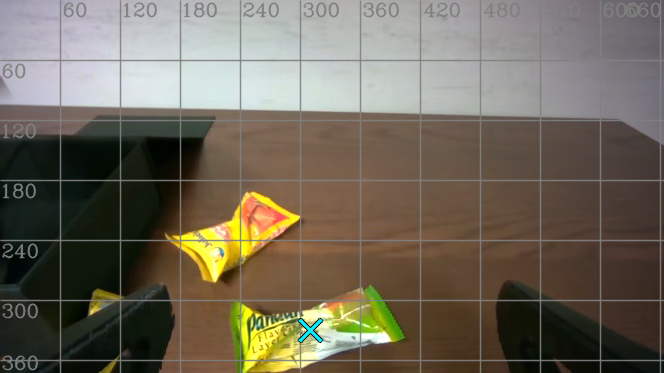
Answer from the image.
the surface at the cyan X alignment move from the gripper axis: Left: 1 in, down: 5 in
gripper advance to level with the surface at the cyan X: 4 in
